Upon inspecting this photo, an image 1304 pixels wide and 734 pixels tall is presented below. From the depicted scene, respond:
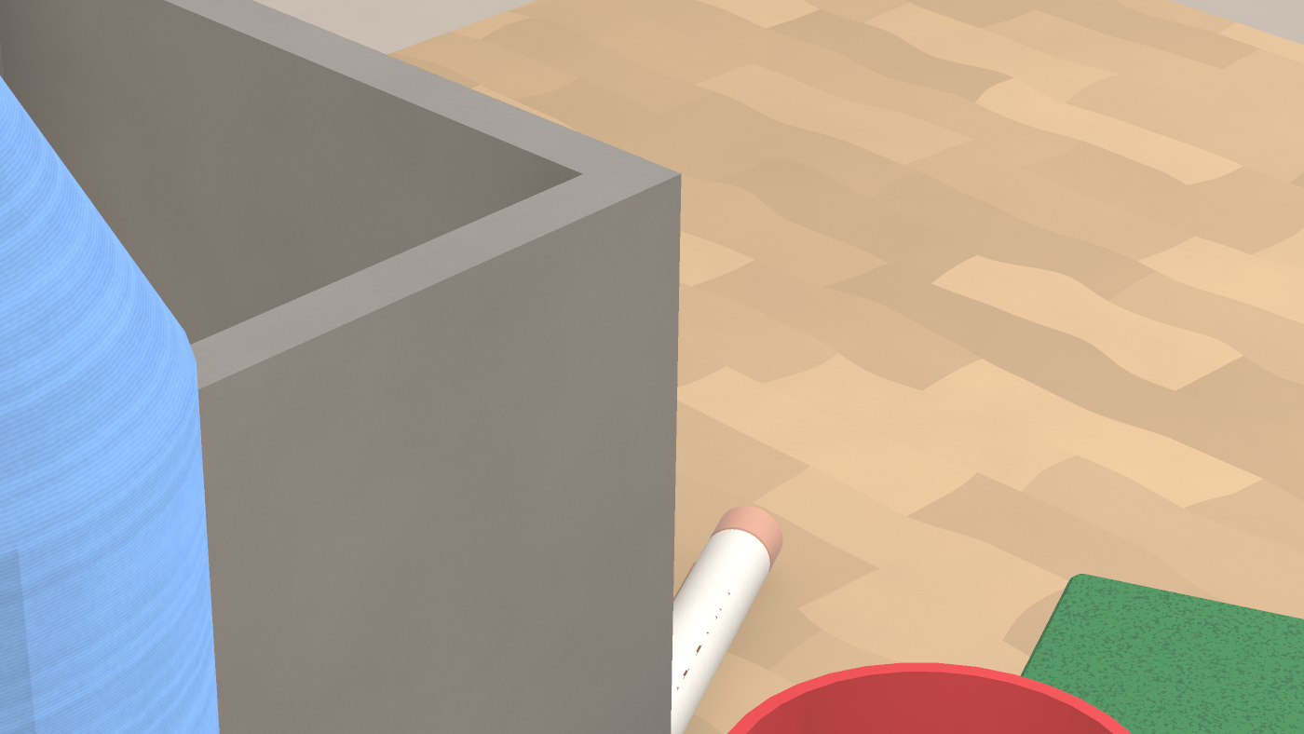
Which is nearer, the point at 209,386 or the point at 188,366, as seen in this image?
the point at 188,366

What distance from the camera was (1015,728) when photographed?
60.3 centimetres

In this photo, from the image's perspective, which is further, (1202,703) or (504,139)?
(1202,703)

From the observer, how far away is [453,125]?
0.598 metres

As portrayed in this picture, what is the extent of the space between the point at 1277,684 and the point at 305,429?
258mm

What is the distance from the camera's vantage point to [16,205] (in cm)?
35.3

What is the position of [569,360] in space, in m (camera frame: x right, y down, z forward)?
(-0.015, -0.001, 0.573)

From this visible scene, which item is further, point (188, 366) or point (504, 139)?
point (504, 139)

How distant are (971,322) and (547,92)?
198 millimetres

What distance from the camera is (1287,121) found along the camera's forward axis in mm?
1019

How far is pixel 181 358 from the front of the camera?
377 millimetres

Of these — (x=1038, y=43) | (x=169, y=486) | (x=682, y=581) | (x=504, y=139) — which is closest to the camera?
(x=169, y=486)

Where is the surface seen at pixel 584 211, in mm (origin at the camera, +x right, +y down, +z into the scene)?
(-12, -27, 564)

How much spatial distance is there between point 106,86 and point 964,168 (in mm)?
377

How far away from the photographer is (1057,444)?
2.744ft

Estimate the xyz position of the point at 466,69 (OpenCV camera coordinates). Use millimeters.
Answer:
(-61, -97, 1048)

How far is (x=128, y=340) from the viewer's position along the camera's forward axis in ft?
1.197

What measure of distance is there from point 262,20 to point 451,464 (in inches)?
4.93

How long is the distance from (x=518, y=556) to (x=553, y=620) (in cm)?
2.0

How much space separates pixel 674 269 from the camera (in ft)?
1.925

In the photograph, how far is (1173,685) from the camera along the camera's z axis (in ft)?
2.263

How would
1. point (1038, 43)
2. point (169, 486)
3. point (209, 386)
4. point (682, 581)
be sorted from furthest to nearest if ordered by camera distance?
point (1038, 43) > point (682, 581) > point (209, 386) > point (169, 486)

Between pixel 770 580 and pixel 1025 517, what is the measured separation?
0.235ft
